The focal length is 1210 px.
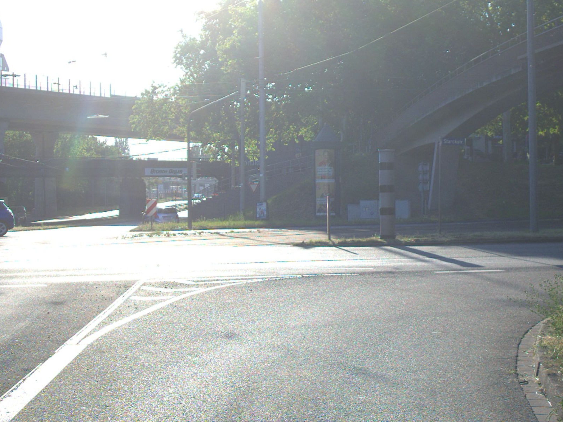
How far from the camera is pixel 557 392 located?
9.11m

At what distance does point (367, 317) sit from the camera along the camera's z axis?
14.6m

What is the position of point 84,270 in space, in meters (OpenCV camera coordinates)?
(-3.74, 1.12, 22.92)

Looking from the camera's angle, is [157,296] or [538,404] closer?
[538,404]

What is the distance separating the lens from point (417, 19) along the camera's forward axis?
2998 inches

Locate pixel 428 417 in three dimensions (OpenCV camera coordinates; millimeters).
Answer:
(1002, 1404, 8266)

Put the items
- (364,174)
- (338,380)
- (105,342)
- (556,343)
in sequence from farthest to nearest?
(364,174)
(105,342)
(556,343)
(338,380)

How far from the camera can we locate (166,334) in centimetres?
1284

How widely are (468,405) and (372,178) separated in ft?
219

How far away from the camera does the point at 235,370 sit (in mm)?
10305

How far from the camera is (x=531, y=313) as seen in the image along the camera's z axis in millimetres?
15373

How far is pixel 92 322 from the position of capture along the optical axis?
14028 millimetres

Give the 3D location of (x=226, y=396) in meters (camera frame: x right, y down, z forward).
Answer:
(-0.41, 1.37, 8.97)

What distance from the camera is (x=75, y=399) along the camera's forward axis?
8745 mm

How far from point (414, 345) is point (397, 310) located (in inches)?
132

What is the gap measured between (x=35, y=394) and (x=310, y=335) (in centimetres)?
420

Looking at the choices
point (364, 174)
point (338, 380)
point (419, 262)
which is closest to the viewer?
point (338, 380)

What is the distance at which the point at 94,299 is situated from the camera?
16.9 metres

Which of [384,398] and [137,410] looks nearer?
[137,410]

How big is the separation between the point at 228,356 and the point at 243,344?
2.88ft

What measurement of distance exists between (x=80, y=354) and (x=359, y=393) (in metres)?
3.18

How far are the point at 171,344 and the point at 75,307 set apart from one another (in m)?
4.30

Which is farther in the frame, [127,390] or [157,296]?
[157,296]
